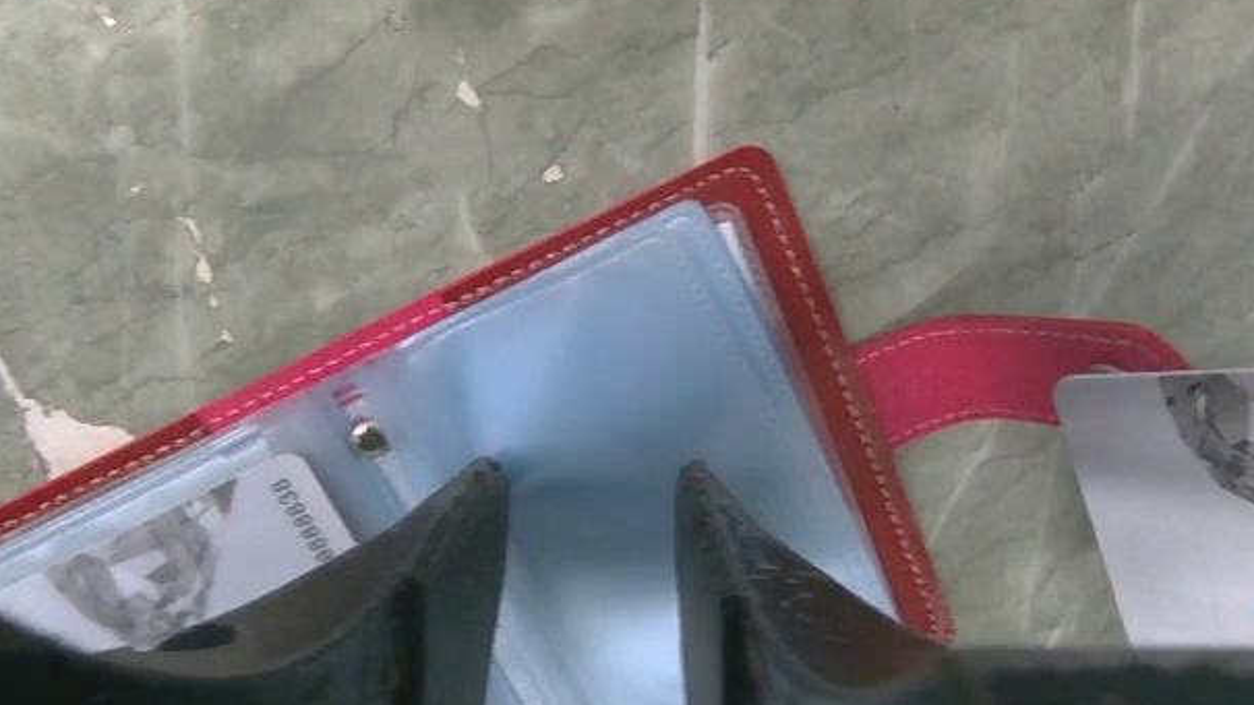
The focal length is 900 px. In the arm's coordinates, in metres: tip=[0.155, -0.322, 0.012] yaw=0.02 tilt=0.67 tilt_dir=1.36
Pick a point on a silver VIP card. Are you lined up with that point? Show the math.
Silver VIP card: pixel (251, 532)
Where the gripper would land if it went straight down: (588, 476)
Gap right in the image ≈ -0.054 m
Gap up in the image ≈ -0.006 m
Image right, in the arm's axes = (cos(yaw), sin(yaw)) = (cos(0.02), sin(0.02)) = (1.000, 0.020)
Image up, in the arm's axes = (-sin(yaw), cos(yaw)) = (-0.020, 1.000)
Move = gap right × image right + gap up × image up = -0.054 × (1.000, 0.020) + (-0.006) × (-0.020, 1.000) = (-0.054, -0.007) m
Target = tip + move = (0.155, -0.322) + (-0.054, -0.007) = (0.101, -0.329) m
Length of the move = √((-0.054)² + (-0.007)²) = 0.054 m
Lined up (within 0.02 m)? 0.054 ≥ 0.02, so no
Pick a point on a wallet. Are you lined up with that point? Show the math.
Wallet: pixel (636, 350)
Where the gripper would land if it went straight down: (588, 476)
Gap right in the image ≈ 0.007 m
Gap up in the image ≈ 0.022 m
Image right, in the arm's axes = (cos(yaw), sin(yaw)) = (cos(0.02), sin(0.02)) = (1.000, 0.020)
Image up, in the arm's axes = (-sin(yaw), cos(yaw)) = (-0.020, 1.000)
Move = gap right × image right + gap up × image up = 0.007 × (1.000, 0.020) + 0.022 × (-0.020, 1.000) = (0.007, 0.022) m
Target = tip + move = (0.155, -0.322) + (0.007, 0.022) = (0.162, -0.300) m
Length of the move = √(0.007² + 0.022²) = 0.023 m
Lined up (within 0.02 m)? 0.023 ≥ 0.02, so no
